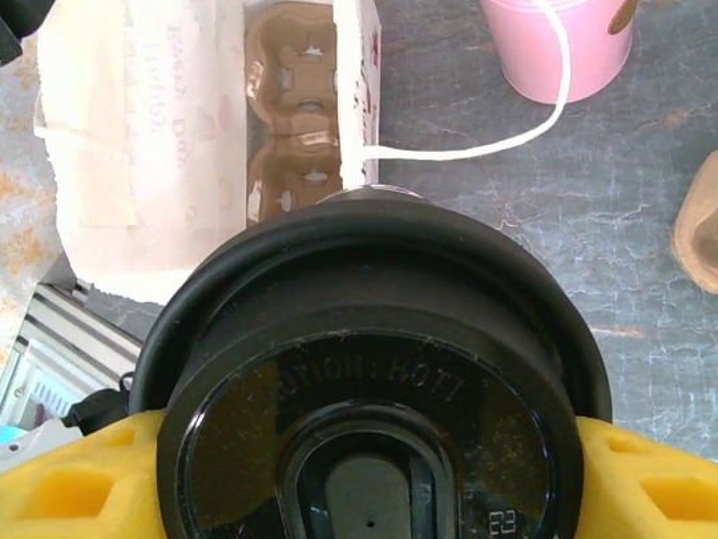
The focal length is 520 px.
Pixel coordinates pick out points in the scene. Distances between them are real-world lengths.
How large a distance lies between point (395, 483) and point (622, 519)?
3.2cm

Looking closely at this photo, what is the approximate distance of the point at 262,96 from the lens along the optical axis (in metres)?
0.44

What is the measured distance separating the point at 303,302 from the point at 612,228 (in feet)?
1.26

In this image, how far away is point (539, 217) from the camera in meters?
0.42

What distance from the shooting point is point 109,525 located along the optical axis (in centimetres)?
6.6

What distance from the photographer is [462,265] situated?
0.09 meters

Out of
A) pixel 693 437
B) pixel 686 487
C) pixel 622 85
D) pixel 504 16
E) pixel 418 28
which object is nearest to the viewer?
pixel 686 487

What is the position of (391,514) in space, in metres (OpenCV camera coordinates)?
(0.005, 0.038, 0.081)

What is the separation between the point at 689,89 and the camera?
1.260 ft

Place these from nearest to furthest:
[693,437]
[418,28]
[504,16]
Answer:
[504,16]
[693,437]
[418,28]

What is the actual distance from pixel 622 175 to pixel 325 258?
386 millimetres

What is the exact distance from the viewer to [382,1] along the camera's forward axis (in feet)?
1.66

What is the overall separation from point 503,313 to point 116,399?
423mm

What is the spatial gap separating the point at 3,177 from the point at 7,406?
0.955 ft

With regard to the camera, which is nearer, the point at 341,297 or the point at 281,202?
the point at 341,297

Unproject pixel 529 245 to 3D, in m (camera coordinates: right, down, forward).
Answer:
(0.141, -0.020, 0.424)

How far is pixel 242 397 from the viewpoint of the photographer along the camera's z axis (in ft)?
0.26

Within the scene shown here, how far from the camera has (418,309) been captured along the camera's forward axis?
0.238 ft

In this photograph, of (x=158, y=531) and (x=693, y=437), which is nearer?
(x=158, y=531)

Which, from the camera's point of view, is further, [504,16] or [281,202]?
[281,202]

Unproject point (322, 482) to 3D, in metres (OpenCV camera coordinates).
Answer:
(-0.006, 0.033, 0.081)

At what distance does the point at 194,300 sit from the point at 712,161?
1.156ft

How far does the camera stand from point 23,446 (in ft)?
1.22
